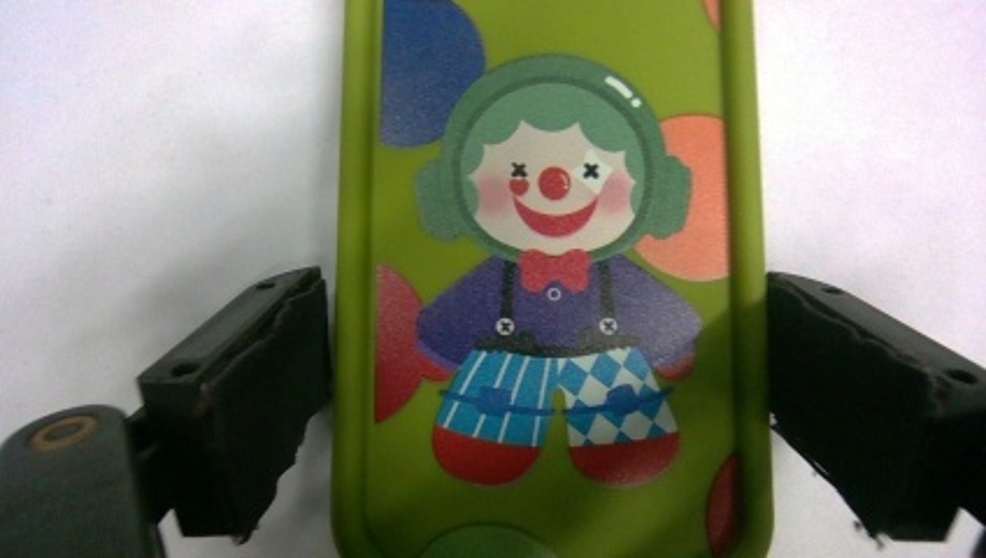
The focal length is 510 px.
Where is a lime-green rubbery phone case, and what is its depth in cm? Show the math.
Location: (552, 428)
Edges: (338, 279), (763, 279)
Apparent size = 763 - 338 = 425 px
Actual size ≈ 6.9 cm
Depth = focal length × actual size / apparent size = 510 × 6.9 / 425 = 8.3 cm
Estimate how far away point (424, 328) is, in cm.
8.2
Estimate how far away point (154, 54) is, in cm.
10.5
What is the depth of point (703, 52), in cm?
8.5
